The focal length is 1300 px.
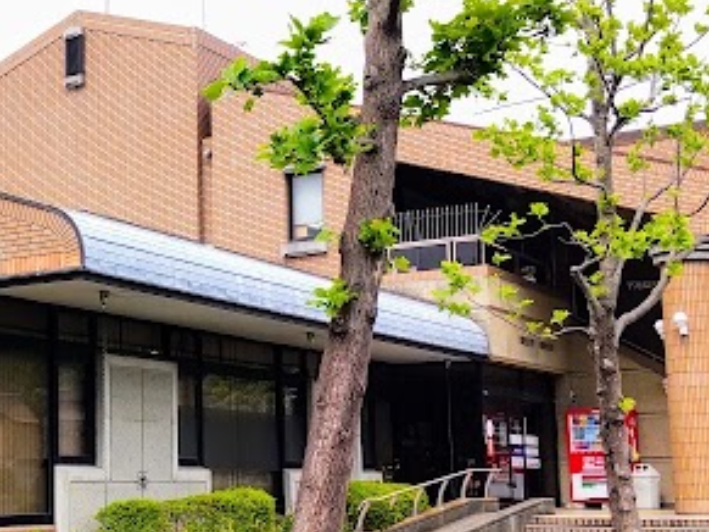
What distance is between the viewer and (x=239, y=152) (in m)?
27.6

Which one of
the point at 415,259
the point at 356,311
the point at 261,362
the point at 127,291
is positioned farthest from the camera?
the point at 415,259

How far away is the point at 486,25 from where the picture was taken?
10135mm

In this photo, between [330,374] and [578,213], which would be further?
[578,213]

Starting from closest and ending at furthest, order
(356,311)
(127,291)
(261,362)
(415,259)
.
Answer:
(356,311)
(127,291)
(261,362)
(415,259)

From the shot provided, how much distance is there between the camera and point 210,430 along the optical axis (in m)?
21.3

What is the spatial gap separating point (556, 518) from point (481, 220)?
6.77 m

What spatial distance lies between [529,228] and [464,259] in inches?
113

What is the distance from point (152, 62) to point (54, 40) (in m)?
2.50

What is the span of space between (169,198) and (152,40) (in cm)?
345

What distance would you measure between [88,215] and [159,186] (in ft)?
40.0

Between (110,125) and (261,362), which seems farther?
(110,125)

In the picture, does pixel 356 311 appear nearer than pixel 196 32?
Yes

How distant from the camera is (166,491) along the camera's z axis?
1963cm

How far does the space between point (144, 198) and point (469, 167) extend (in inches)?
278

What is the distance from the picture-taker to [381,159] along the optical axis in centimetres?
1016

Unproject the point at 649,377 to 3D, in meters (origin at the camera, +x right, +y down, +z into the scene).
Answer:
(6.19, 2.41, 29.50)

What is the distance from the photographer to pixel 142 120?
28297 millimetres

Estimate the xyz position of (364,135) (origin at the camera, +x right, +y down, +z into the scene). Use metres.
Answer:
(0.06, -0.98, 10.02)

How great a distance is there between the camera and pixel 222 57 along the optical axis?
1143 inches

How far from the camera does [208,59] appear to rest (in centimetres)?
2837

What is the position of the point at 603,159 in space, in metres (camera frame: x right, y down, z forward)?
(2.53, -1.10, 14.40)

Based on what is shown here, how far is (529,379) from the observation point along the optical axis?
30.3m
